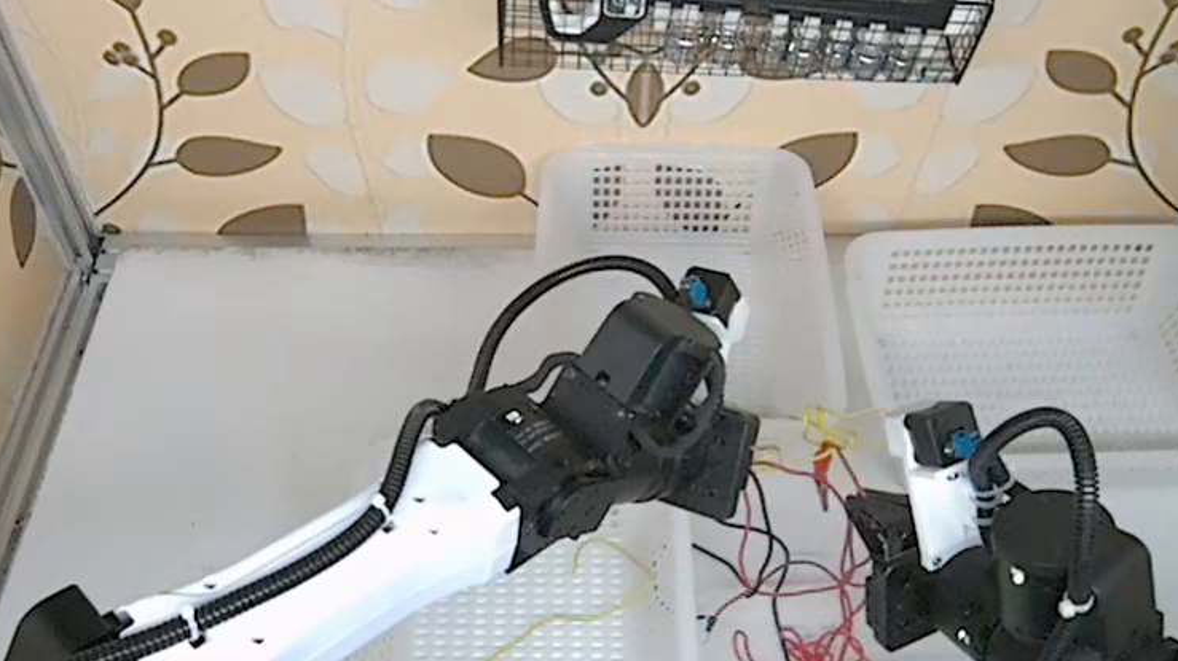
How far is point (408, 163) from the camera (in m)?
1.189
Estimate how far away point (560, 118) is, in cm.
114.1
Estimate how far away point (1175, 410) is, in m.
1.081
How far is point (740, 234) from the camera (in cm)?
121.0
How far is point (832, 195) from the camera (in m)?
1.208
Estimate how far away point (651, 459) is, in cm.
65.3
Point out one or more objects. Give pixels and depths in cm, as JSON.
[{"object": "yellow cable", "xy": [620, 607], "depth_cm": 94.9}]
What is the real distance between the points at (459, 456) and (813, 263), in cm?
59.5
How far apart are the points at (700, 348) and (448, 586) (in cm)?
18.1
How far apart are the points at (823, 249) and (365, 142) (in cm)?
45.9
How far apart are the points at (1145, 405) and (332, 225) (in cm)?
82.4
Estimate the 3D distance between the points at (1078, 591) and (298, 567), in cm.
34.9
